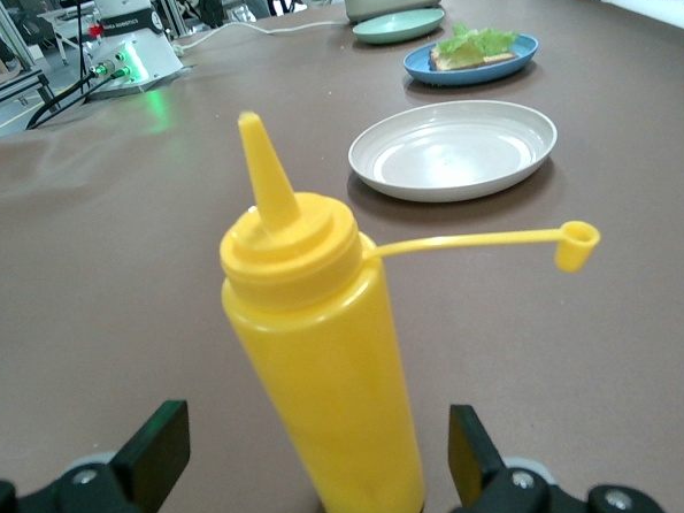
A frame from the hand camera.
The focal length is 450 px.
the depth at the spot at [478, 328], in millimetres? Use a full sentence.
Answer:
Looking through the camera, the spot at [478, 328] is about 270 mm away.
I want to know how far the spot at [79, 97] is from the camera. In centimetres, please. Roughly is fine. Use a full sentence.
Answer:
In camera coordinates, the spot at [79, 97] has a depth of 106 cm.
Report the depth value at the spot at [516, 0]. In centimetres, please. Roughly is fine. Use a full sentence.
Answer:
From the viewpoint of this photo, the spot at [516, 0] is 100 cm away.
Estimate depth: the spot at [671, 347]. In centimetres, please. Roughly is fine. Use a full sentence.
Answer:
The spot at [671, 347] sits 23 cm from the camera.
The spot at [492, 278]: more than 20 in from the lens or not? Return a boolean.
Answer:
false
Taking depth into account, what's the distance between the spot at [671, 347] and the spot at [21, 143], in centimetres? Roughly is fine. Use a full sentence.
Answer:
The segment joining the spot at [671, 347] and the spot at [21, 143] has a length of 104 cm.
